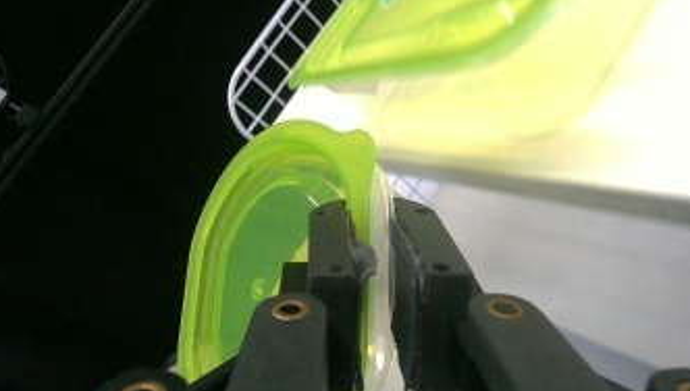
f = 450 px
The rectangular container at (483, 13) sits 0.142 meters from the camera.
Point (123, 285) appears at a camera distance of 1.126 meters.
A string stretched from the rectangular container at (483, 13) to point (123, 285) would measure 1.192 meters.
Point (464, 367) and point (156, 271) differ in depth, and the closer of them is point (464, 367).
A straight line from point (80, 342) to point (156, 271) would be 0.249 meters long.
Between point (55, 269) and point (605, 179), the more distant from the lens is point (55, 269).
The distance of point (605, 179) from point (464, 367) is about 0.090 meters.
